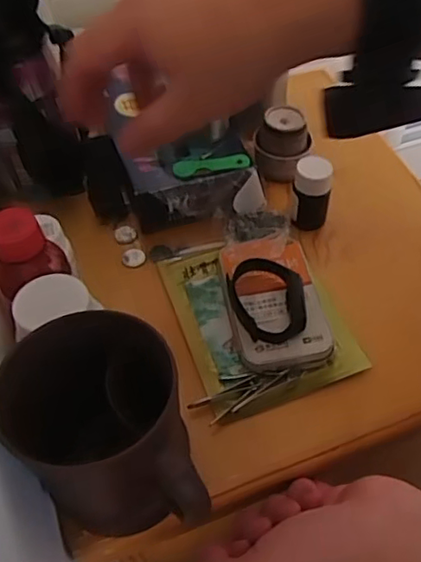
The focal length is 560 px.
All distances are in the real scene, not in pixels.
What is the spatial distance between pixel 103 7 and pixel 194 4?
0.198 metres

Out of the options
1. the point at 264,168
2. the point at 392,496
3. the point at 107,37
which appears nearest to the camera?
the point at 392,496

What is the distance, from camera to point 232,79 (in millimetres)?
313

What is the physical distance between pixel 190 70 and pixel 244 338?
0.171 meters

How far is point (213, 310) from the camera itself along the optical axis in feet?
1.369

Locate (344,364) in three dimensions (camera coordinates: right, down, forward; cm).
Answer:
(9.5, 5.9, 38.2)

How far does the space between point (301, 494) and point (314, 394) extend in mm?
68

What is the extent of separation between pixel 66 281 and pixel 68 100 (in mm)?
109

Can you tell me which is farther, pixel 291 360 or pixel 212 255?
pixel 212 255

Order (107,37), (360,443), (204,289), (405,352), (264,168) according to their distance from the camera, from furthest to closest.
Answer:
(264,168) > (204,289) > (405,352) > (360,443) > (107,37)

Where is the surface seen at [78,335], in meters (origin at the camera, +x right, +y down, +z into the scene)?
(-0.064, 0.028, 0.285)

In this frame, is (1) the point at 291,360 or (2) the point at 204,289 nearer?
(1) the point at 291,360

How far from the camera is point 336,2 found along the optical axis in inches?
11.00

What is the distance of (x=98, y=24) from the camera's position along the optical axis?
0.310 metres

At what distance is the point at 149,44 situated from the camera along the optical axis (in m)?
0.308

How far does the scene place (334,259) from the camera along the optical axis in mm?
448

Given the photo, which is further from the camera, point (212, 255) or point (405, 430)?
point (212, 255)

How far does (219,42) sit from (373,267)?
0.220 metres

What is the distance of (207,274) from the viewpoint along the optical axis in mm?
440

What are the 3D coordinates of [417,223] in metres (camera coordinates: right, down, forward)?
(0.181, -0.050, 0.472)

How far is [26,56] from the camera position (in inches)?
16.66

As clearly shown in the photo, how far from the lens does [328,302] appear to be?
1.359ft

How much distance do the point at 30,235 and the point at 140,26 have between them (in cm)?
13.0
